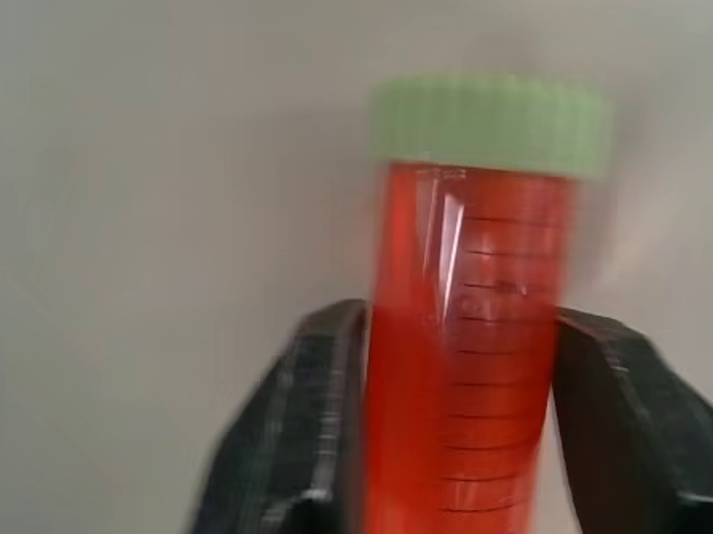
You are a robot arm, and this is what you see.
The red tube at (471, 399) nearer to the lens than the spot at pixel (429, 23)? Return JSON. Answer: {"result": true}
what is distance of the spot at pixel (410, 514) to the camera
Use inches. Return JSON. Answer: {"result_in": 3.7}
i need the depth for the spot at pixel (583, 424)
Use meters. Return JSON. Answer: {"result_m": 0.082}
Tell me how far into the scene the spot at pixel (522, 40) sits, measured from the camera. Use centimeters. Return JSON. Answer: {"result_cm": 11.1}
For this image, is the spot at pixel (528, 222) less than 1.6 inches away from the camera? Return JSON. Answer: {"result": false}
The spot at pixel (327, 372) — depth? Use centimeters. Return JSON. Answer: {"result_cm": 7.7}
